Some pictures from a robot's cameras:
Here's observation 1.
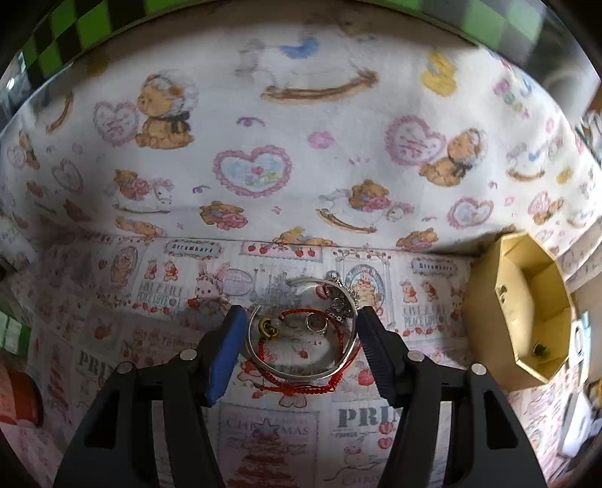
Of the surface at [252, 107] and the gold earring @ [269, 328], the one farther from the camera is the gold earring @ [269, 328].
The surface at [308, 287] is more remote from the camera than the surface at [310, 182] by 3.2 cm.
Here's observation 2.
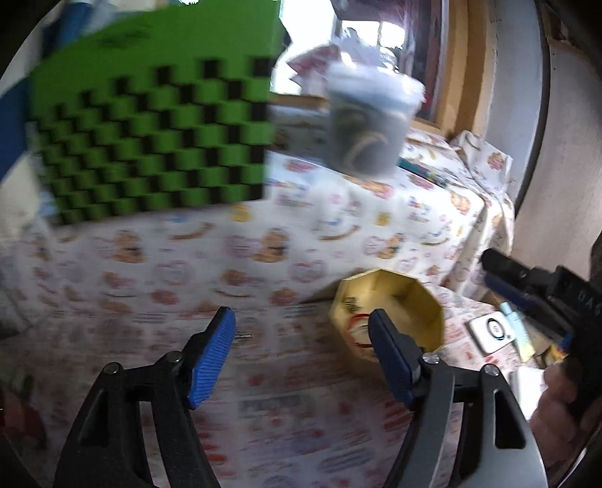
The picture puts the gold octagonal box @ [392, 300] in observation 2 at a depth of 26.8 cm.
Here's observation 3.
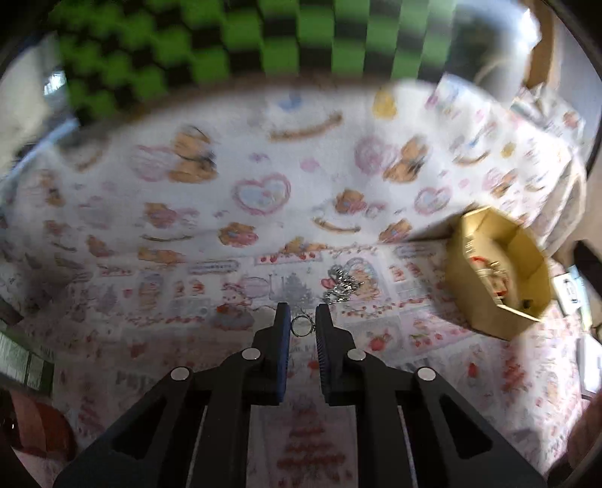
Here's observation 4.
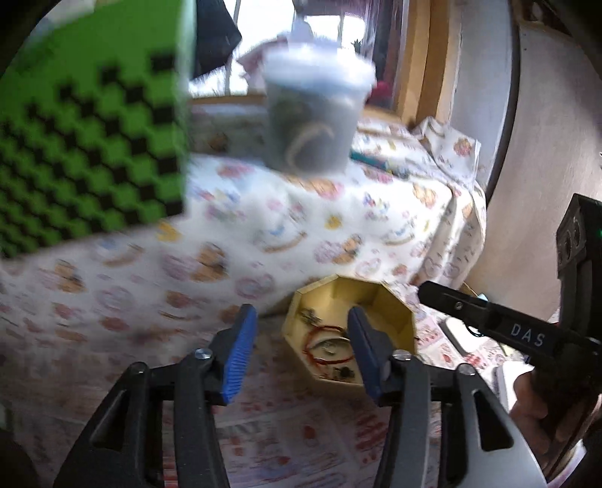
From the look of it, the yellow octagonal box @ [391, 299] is 22.8 cm from the camera.
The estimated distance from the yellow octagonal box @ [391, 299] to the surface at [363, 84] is 20.6 cm.
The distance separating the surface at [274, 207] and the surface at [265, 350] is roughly 13.5 cm.
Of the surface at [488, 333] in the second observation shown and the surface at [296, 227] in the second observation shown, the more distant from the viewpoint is the surface at [488, 333] in the second observation shown.
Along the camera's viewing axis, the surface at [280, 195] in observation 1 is 11.7 cm out.
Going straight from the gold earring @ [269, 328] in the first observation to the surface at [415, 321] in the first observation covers 9.2 cm.
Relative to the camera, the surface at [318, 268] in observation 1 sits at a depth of 14.7 cm.
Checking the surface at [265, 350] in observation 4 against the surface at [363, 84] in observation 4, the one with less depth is the surface at [363, 84] in observation 4.
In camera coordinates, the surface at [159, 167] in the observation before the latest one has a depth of 10.9 cm.
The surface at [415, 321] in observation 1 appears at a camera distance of 13.1 cm.
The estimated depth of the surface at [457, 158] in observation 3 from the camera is 13.0 cm.
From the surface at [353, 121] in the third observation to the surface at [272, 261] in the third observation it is 12.0 cm.
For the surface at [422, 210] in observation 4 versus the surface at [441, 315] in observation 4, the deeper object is the surface at [441, 315] in observation 4.
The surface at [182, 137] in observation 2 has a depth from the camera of 10.7 cm.
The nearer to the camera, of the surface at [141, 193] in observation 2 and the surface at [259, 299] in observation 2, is the surface at [141, 193] in observation 2.
